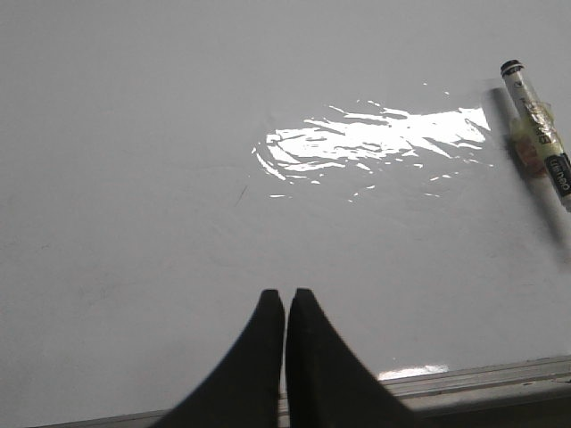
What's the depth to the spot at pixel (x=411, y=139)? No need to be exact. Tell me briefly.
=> Roughly 0.32 metres.
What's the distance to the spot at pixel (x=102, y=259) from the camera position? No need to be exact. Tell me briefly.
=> Its depth is about 0.28 metres.
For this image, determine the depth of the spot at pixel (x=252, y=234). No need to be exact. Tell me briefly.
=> I'd say 0.29 metres.
